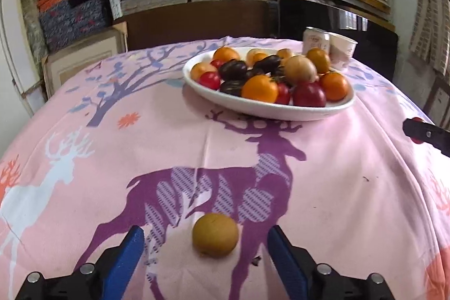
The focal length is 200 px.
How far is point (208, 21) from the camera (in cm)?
87.9
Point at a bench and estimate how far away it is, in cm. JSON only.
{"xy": [339, 191], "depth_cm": 14.9}
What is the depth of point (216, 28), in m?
0.905
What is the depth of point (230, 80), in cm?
23.2
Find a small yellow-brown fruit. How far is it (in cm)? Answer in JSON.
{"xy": [215, 235], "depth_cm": 11.6}
